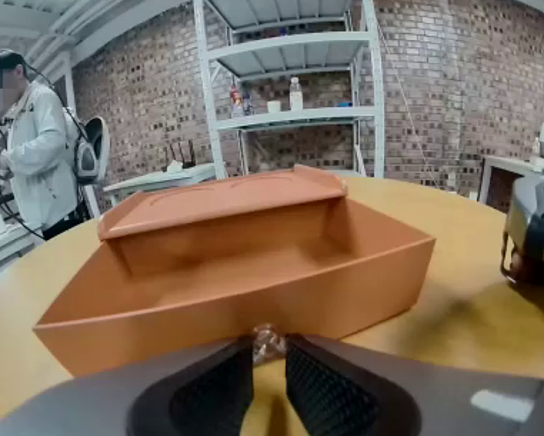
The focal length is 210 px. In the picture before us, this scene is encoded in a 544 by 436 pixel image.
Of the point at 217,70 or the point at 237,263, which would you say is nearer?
the point at 237,263

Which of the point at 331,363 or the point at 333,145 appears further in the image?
the point at 333,145

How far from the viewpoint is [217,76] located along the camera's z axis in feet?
5.79

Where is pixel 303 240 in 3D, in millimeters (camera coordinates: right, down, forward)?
(37, 27, 248)

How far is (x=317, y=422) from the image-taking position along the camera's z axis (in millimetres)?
67

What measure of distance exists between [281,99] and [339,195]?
6.016 ft

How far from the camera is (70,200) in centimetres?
76.5

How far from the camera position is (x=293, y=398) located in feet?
0.29

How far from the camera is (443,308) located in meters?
0.13

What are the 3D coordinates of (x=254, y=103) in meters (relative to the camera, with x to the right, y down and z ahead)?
(-0.145, -1.020, 1.794)

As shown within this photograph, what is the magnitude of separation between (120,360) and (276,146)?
77.81 inches

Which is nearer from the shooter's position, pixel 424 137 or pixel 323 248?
pixel 323 248

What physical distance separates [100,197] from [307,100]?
2.76 meters

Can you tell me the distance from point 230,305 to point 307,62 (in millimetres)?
1808

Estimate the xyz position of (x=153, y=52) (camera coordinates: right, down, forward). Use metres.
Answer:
(-1.171, -1.702, 1.707)

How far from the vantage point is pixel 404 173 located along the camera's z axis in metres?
1.76

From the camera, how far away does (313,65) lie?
4.847 ft

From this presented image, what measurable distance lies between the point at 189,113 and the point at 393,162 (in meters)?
1.92

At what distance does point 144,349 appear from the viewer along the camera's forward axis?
0.10 meters

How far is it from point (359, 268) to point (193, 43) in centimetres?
237.7

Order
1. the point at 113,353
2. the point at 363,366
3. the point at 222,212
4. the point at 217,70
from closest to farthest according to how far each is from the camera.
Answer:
the point at 363,366, the point at 113,353, the point at 222,212, the point at 217,70

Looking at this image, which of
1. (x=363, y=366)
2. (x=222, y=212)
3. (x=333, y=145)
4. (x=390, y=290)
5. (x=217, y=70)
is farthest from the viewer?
(x=333, y=145)

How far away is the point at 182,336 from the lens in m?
0.10
